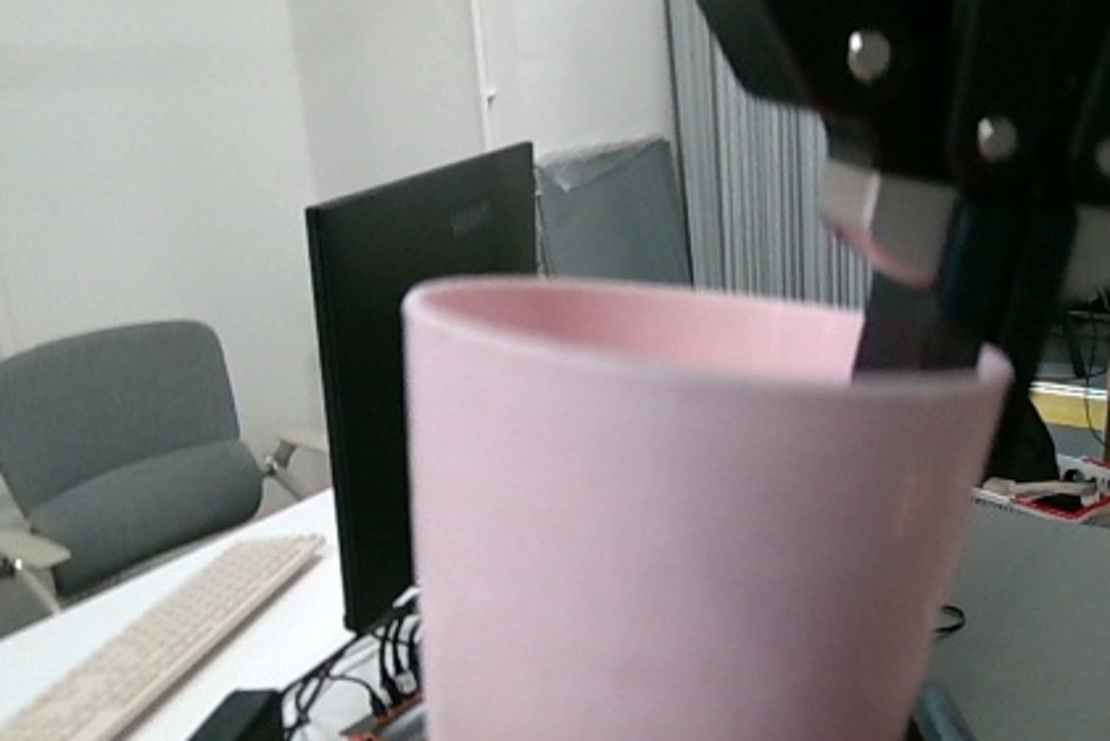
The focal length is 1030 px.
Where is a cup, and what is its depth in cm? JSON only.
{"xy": [673, 592], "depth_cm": 10.7}
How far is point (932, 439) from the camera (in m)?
0.109
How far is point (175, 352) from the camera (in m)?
1.975
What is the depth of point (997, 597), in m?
1.023
